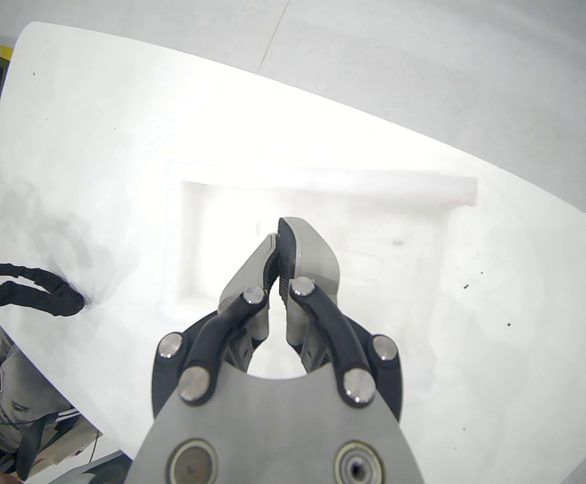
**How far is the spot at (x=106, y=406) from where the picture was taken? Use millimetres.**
Its depth is about 333 millimetres.

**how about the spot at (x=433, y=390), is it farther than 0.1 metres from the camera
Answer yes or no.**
yes

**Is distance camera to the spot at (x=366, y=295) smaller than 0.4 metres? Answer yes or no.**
yes

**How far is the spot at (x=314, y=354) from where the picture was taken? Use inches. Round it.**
Its depth is about 3 inches.

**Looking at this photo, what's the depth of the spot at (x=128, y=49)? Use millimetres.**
Looks like 261 millimetres.

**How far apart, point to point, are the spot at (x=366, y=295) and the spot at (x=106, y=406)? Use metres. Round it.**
My estimate is 0.45 metres.

